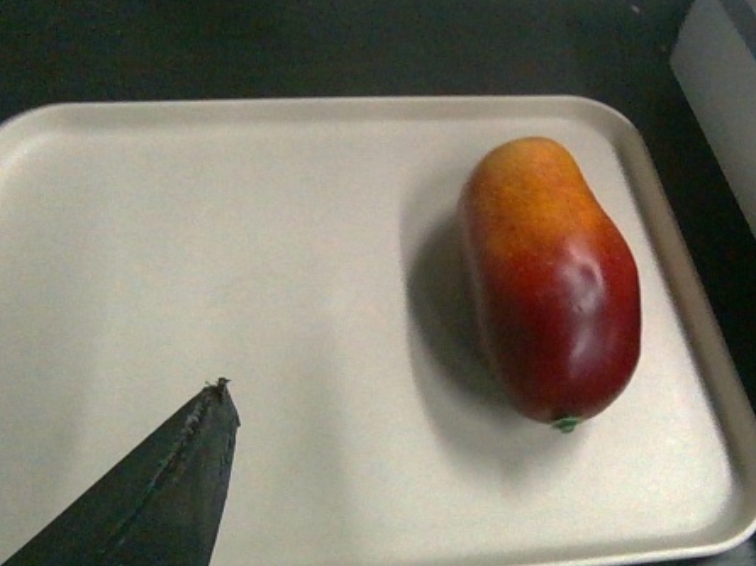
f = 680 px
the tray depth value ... 278mm.
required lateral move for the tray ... Left.
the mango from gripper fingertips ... 124mm.
